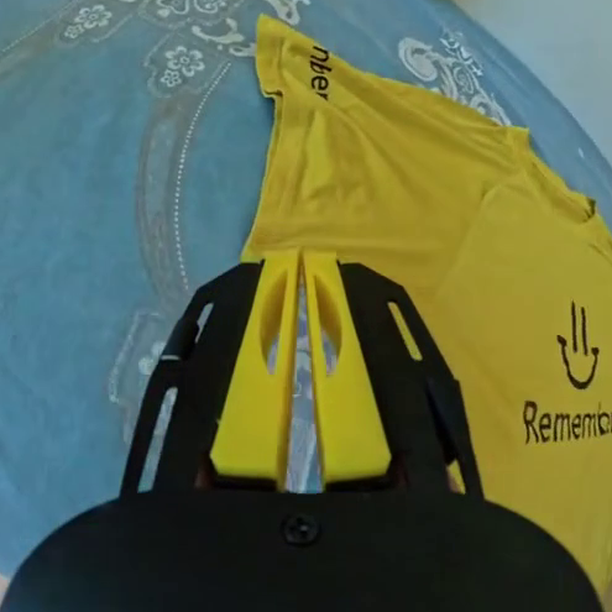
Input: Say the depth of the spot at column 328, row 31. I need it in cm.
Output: Roughly 45.5 centimeters.
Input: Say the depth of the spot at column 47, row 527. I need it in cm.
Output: Roughly 21.4 centimeters.
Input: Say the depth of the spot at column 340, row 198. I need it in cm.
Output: Roughly 38.0 centimeters.
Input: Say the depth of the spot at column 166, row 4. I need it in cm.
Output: Roughly 34.4 centimeters.
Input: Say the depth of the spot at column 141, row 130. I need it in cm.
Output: Roughly 31.0 centimeters.
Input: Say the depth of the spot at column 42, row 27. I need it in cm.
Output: Roughly 26.7 centimeters.
